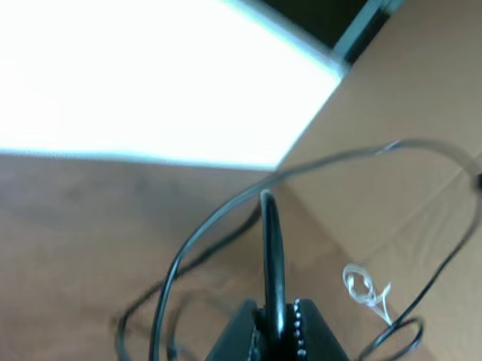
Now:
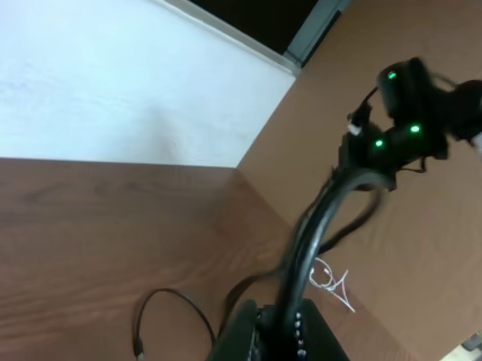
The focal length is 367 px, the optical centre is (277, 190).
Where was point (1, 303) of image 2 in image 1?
[40, 302]
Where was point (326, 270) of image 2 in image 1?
[365, 282]
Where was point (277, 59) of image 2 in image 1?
[326, 54]
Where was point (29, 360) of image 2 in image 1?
out of view
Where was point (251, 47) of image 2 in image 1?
[301, 44]
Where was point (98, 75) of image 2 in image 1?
[145, 70]
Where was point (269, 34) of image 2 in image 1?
[319, 30]
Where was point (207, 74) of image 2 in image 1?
[254, 71]
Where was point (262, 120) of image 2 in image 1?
[306, 121]
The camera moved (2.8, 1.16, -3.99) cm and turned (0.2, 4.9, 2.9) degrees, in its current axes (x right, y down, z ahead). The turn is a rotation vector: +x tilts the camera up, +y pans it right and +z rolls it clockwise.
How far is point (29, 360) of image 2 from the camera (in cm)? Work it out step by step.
In image 1: out of view, so can't triangulate
Depth by eye ≈ 41.6 cm
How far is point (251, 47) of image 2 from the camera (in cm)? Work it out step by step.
In image 1: (301, 44)
Lens distortion: small
Without the rotation = (301, 44) rotated by (-0.2, -4.9, -2.9) degrees = (262, 45)
Disparity in x = 262 − 251 = 11 px
Pixels from centre = 262 − 277 = -15 px
Depth = (focal length × move right − pixels from centre × move ahead) / disparity = (367 × 2.8 − (-15) × (-3.99)) / 11 = (1027.6 − 59.85) / 11 = 967.75 / 11 = 88.0 cm
